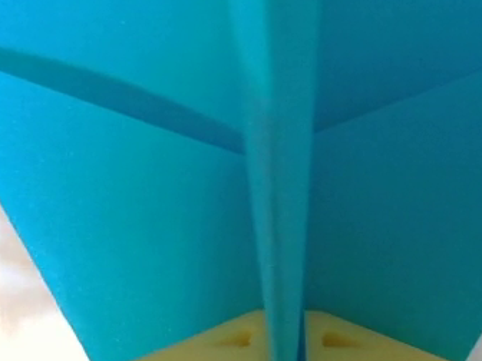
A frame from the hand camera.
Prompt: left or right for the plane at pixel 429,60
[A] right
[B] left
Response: [A]

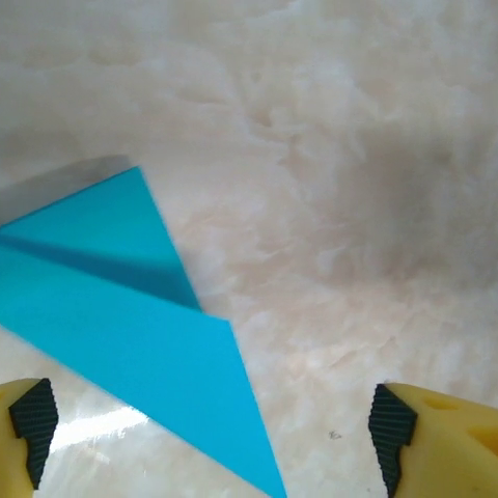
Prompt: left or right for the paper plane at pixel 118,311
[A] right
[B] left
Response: [B]

